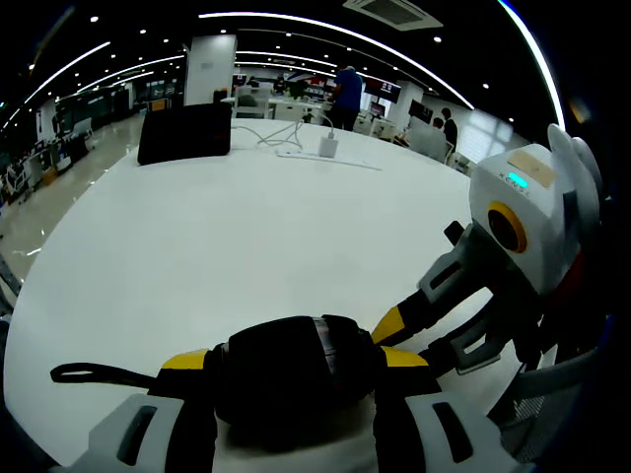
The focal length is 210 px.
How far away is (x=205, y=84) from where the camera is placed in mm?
3727

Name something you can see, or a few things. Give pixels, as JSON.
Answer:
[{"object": "black tape measure", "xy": [296, 373]}]

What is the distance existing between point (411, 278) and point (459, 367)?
0.492ft

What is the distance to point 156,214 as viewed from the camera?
23.1cm

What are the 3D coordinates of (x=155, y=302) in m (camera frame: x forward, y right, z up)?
(0.147, -0.131, -0.048)

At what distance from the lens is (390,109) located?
460.9 centimetres

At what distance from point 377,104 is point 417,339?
394.4cm

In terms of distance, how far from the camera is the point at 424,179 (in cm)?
61.4

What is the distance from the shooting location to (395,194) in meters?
0.423

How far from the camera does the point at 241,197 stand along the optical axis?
11.52 inches

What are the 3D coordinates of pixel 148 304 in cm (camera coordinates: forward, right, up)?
(14.3, -13.7, -5.0)

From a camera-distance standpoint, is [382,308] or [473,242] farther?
[382,308]

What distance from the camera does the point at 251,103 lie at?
2.310m

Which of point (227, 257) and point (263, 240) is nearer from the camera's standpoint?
point (227, 257)

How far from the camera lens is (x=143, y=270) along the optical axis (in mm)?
166

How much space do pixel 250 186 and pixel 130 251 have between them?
0.209m

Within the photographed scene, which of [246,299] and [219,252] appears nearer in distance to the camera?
[246,299]

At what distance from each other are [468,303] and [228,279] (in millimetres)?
300
